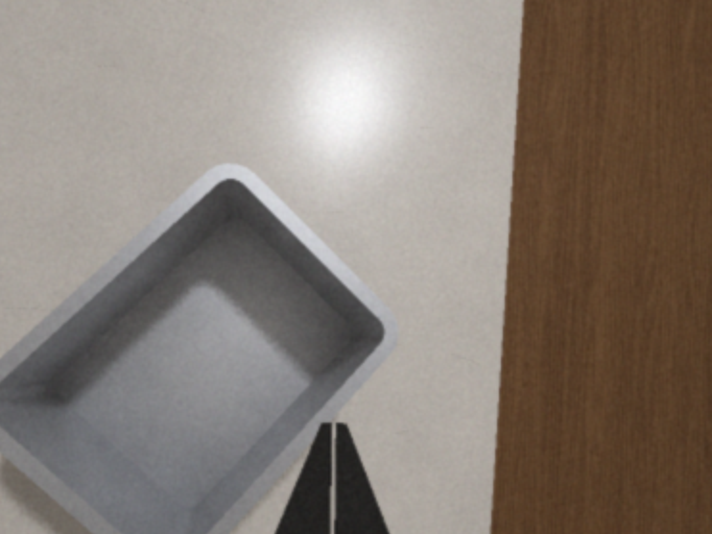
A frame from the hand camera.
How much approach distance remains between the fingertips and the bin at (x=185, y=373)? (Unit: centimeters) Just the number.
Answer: 11.8
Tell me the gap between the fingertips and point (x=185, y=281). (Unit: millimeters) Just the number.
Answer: 167
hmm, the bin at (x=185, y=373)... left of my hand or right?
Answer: left
